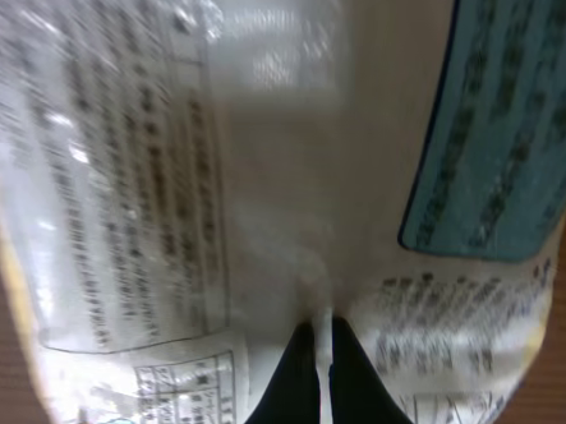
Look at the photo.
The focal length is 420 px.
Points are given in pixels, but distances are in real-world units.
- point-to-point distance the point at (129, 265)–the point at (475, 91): 3.9 in.
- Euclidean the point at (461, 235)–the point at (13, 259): 4.8 in.
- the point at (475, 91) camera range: 3.7 in.
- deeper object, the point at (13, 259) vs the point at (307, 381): The point at (13, 259).
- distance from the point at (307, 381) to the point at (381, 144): 2.4 in.
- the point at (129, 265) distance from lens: 4.5 in.
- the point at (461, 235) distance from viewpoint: 4.3 in.
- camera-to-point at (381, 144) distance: 4.0 in.
